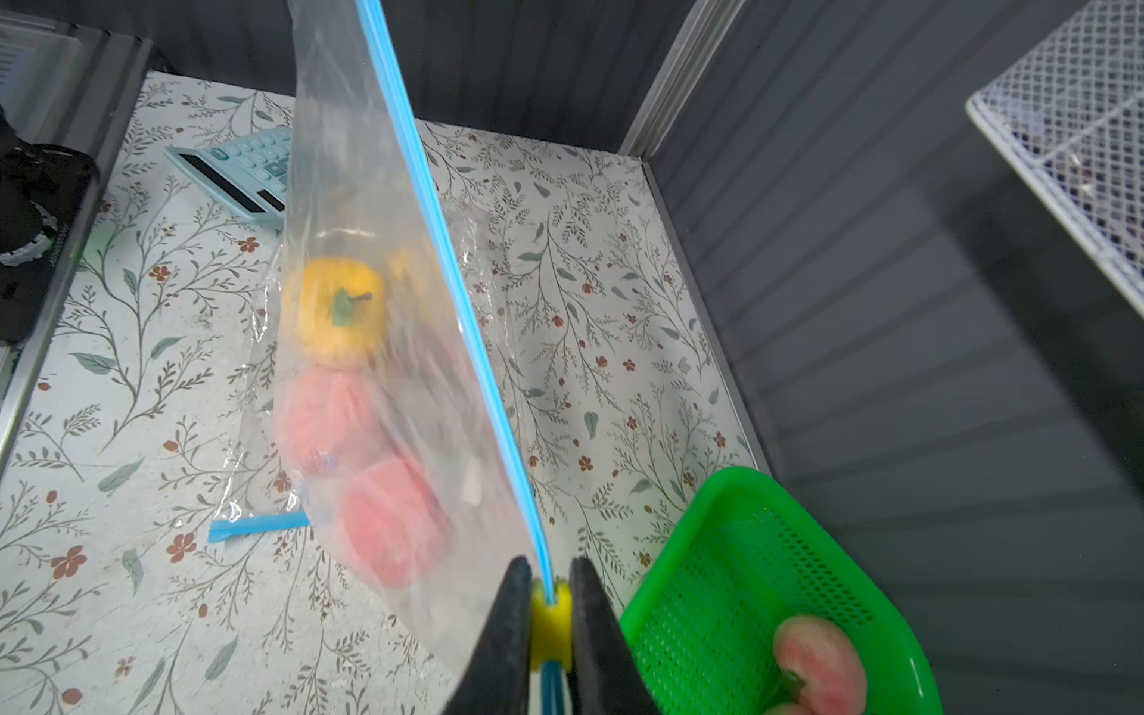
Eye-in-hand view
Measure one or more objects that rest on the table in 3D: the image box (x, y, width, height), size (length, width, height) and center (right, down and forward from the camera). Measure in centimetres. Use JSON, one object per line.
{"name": "light blue calculator", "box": [166, 127, 125, 103], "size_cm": [12.2, 12.0, 3.5], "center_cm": [-34.4, -19.1, 43.6]}

